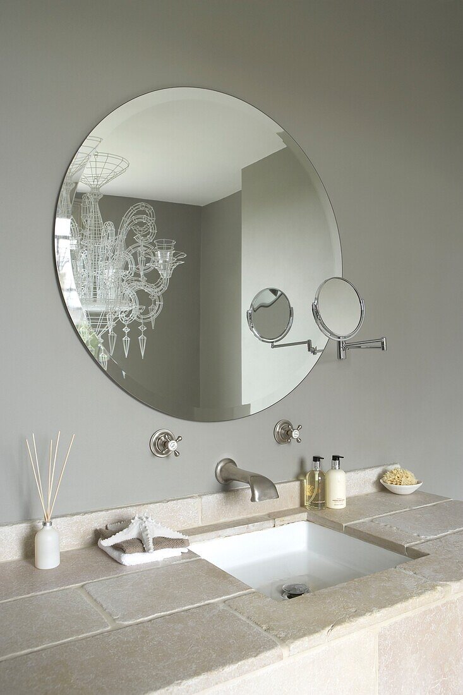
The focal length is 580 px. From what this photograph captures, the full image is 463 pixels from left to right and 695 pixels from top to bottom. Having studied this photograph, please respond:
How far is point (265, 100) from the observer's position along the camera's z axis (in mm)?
1848

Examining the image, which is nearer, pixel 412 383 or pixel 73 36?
pixel 73 36

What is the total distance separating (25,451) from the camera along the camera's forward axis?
1.41m

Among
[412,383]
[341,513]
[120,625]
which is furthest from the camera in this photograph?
[412,383]

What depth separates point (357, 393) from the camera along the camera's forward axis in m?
2.08

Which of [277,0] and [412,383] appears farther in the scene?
[412,383]

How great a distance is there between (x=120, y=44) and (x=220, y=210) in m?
0.52

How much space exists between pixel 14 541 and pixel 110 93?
1.18 metres

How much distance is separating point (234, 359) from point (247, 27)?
41.4 inches

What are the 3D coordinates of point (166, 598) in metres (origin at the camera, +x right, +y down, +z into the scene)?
(-0.13, 0.52, 1.18)

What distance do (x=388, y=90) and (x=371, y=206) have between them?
48cm

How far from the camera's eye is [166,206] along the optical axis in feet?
5.32

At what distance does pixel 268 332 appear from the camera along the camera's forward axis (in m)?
1.81

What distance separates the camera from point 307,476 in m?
1.86

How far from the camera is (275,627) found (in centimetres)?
105

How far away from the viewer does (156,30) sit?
163 centimetres

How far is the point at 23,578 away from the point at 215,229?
1.05 m

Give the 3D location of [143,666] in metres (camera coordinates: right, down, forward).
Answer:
(-0.14, 0.52, 0.93)

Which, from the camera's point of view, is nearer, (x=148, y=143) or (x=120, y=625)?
(x=120, y=625)

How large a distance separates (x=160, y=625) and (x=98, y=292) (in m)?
0.82

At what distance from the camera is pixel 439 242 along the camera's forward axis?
2373mm

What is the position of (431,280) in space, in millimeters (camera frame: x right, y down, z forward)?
(811, -270, 2330)

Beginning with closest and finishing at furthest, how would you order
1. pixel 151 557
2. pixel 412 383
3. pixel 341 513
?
pixel 151 557, pixel 341 513, pixel 412 383
